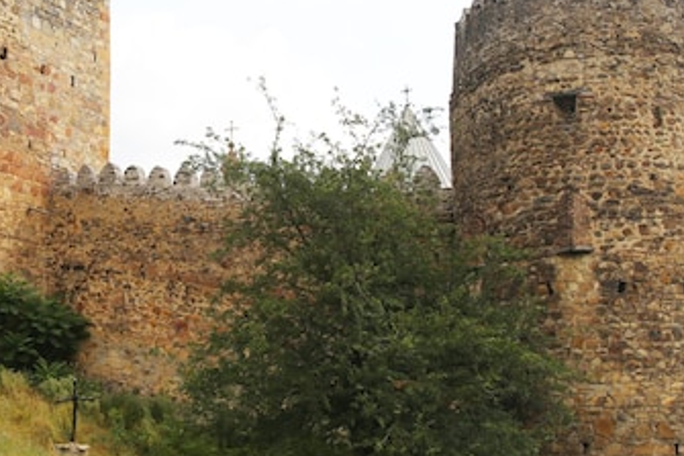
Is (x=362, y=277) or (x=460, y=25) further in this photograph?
(x=460, y=25)

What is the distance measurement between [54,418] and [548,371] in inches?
253

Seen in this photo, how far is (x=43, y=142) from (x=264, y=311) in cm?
748

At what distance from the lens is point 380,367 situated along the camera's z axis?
34.4 ft

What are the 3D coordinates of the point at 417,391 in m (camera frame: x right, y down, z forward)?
(0.78, 1.71, 10.39)

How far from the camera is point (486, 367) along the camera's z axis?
437 inches

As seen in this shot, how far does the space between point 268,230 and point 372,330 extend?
2.06m

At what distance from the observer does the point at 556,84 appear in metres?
12.7

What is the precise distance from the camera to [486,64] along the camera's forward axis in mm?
13489

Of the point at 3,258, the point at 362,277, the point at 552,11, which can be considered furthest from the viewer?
the point at 3,258

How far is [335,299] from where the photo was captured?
11.1m

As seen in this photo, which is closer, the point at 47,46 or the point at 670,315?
the point at 670,315

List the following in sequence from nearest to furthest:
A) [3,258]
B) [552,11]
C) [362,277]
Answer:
[362,277] → [552,11] → [3,258]

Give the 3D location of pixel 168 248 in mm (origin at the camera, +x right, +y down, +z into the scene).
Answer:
(-2828, 338, 15504)

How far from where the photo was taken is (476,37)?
13775 mm

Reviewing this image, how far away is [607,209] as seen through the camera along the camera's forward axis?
1227 centimetres

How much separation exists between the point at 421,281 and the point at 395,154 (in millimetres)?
2525

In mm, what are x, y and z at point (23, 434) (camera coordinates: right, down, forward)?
(-3969, 2580, 11797)

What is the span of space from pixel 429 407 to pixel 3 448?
4.68 metres

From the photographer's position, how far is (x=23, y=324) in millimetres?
15110

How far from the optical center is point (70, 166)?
673 inches

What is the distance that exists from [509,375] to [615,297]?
5.90 ft
